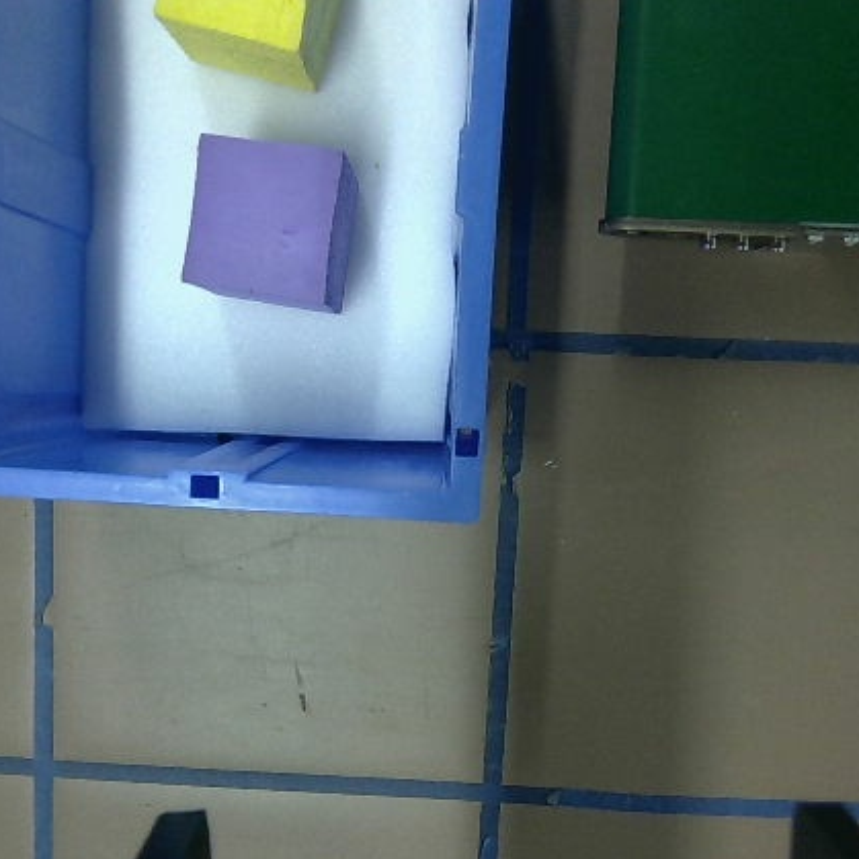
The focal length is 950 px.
Does the purple block located at (275, 201) stretch wider than 6 inches? Return a boolean.
False
If I'm looking through this camera, how far away is the purple block located at (275, 201) in inches? A rough figure will do. Don't use digits.
Fifteen inches.
